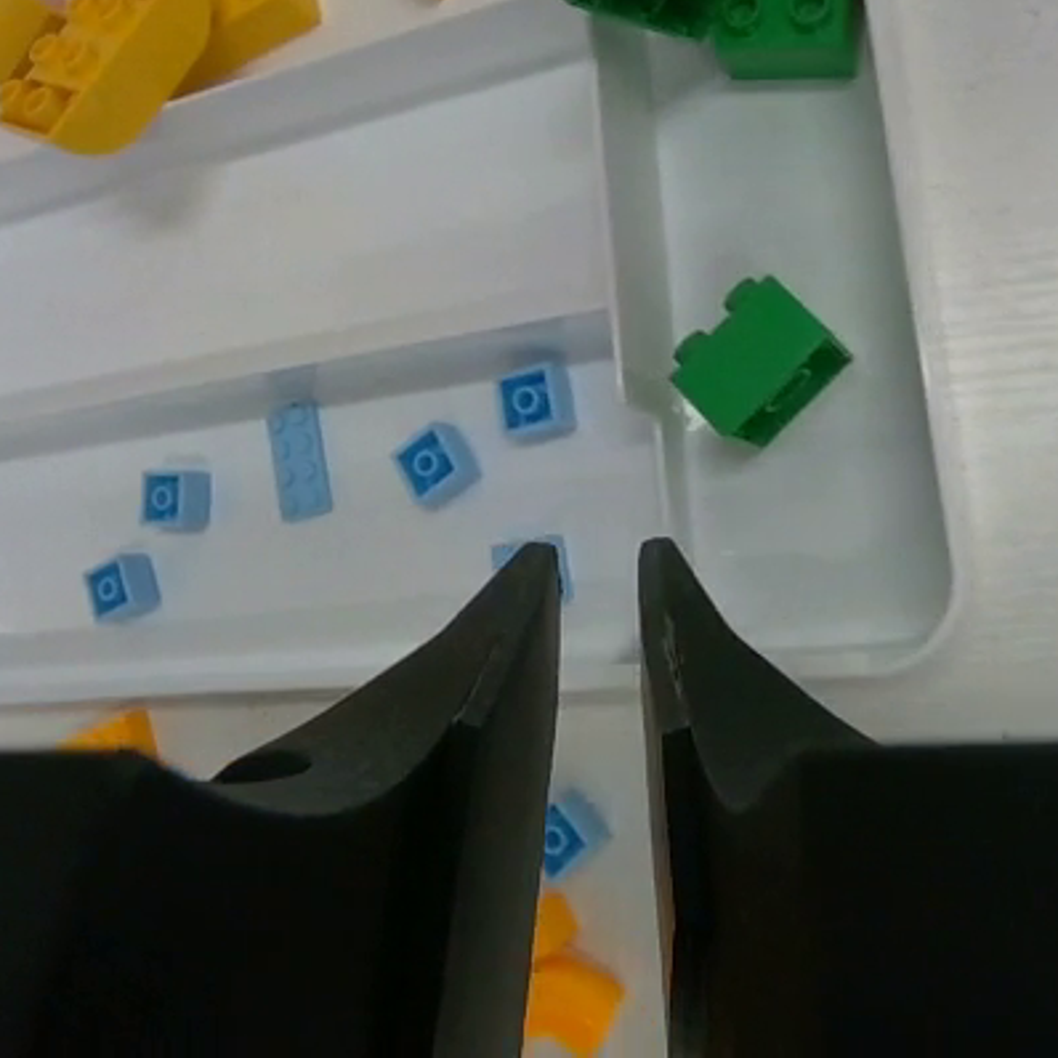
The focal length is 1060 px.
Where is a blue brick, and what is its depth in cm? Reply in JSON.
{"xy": [296, 434], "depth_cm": 29.4}
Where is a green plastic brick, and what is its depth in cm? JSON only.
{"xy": [764, 365], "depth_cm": 22.0}
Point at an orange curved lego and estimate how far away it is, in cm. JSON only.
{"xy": [572, 992], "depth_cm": 24.9}
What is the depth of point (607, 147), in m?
0.234
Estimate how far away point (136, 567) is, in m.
0.308
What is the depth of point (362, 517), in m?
0.288
